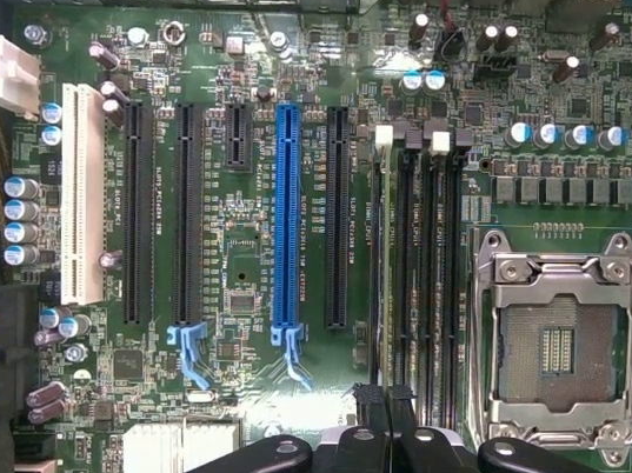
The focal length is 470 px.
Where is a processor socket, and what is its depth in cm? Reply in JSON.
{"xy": [558, 346], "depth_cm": 19.8}
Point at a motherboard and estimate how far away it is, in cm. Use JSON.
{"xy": [278, 213], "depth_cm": 18.8}
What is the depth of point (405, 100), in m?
0.196
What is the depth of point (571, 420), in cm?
19.6
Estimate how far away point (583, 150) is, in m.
0.199
